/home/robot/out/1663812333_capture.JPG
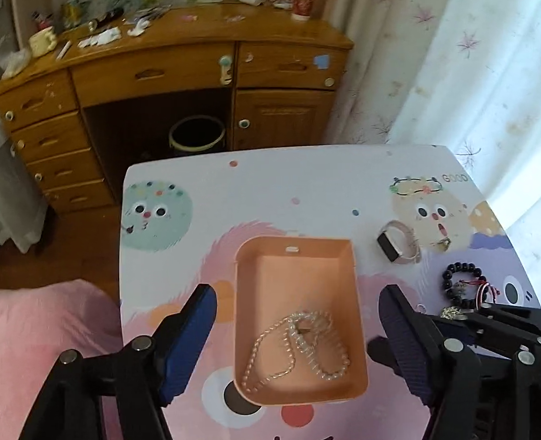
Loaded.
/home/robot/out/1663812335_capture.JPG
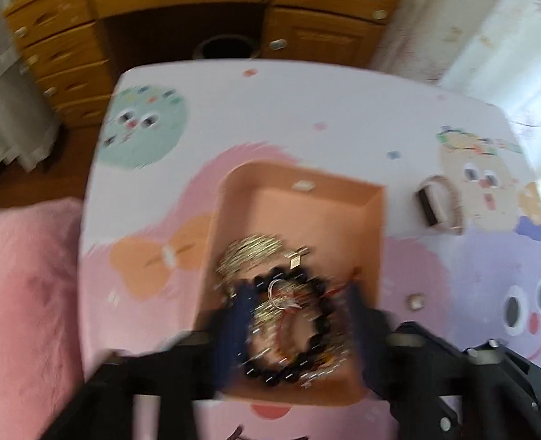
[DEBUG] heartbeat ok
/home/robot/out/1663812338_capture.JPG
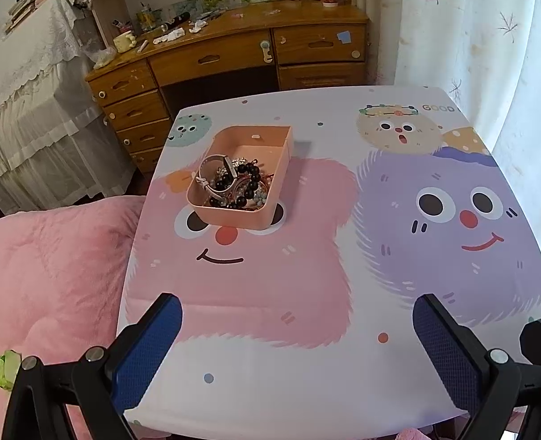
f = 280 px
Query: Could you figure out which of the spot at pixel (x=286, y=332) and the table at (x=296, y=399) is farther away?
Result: the spot at pixel (x=286, y=332)
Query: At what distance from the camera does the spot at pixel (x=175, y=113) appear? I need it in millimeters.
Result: 1139 millimeters
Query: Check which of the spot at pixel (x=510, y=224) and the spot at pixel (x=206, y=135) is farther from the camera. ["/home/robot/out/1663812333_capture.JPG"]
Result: the spot at pixel (x=206, y=135)
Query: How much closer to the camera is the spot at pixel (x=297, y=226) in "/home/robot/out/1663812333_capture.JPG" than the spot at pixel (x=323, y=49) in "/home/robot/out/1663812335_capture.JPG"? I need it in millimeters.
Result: 334 millimeters
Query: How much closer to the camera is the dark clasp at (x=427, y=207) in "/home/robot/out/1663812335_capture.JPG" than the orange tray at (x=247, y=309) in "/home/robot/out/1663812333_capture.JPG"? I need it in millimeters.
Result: 38 millimeters
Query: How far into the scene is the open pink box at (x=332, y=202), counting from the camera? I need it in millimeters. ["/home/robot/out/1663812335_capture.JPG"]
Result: 249 millimeters
